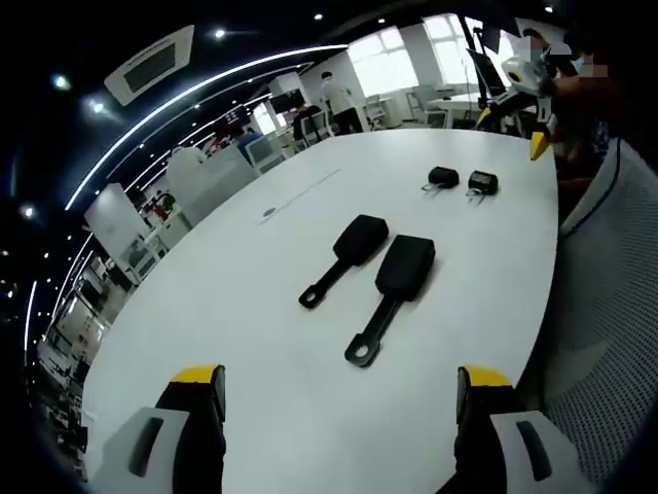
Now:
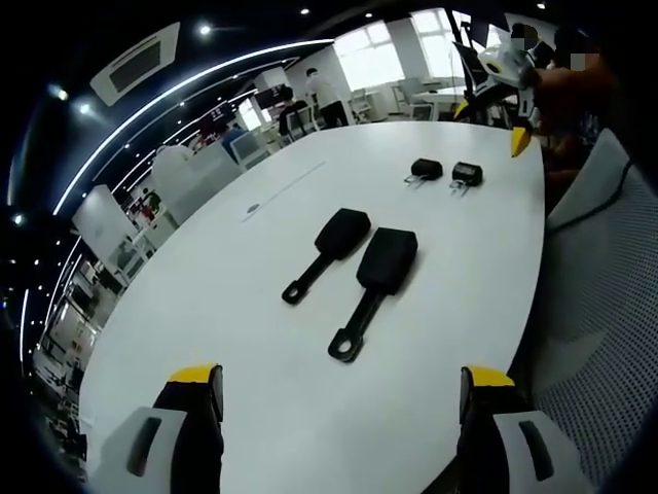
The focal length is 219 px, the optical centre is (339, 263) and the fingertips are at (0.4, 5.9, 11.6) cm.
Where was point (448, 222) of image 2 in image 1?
[465, 231]
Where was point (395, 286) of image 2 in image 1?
[412, 293]
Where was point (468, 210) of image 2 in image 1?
[484, 219]
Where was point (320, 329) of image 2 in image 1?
[336, 334]
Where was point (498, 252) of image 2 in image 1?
[512, 261]
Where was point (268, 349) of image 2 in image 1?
[283, 351]
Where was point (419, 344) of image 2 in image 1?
[435, 349]
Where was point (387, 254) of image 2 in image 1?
[405, 261]
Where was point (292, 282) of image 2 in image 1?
[309, 286]
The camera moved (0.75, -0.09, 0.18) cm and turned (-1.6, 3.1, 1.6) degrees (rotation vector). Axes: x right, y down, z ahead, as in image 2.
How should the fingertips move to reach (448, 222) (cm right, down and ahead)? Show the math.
Same point in image 1: (465, 231)
Lens distortion: too large to triangulate
Depth ≈ 26.1 cm
Right of the camera ≈ 14.5 cm
Down from the camera ≈ -5.4 cm
Offset = (right, down, depth) - fingertips = (14.5, -5.4, 26.1) - (0.4, 5.9, 11.6) = (14.1, -11.3, 14.5) cm
Between the fingers? no
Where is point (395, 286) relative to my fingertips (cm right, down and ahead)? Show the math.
Same point in image 1: (412, 293)
Lens distortion: small
Without the rotation = (412, 293) rotated by (1.6, -3.1, -1.6) degrees = (400, 285)
Parallax in x = 400 - 395 = 5 px, too small to triangulate
Depth ≈ 21.5 cm
Right of the camera ≈ 5.6 cm
Down from the camera ≈ 2.4 cm
Offset = (right, down, depth) - fingertips = (5.6, 2.4, 21.5) - (0.4, 5.9, 11.6) = (5.2, -3.5, 9.9) cm
Between the fingers? no
